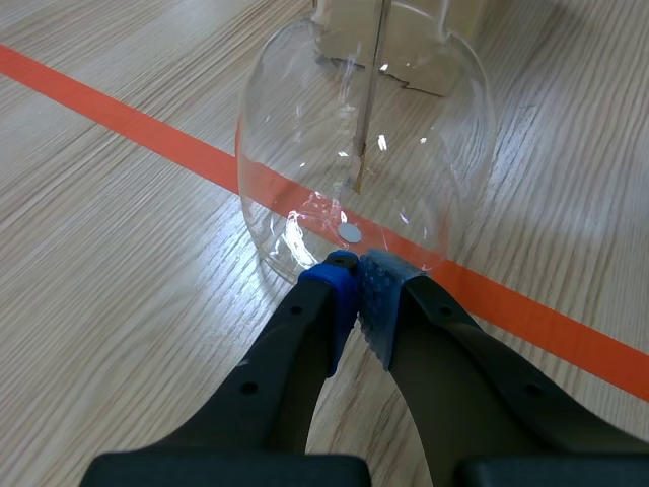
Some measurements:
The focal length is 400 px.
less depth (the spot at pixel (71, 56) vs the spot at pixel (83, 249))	the spot at pixel (83, 249)
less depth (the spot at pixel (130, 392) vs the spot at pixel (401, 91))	the spot at pixel (130, 392)
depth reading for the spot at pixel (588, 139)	22.9 cm
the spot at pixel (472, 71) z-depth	25.6 cm
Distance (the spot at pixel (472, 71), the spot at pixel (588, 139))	8.2 cm
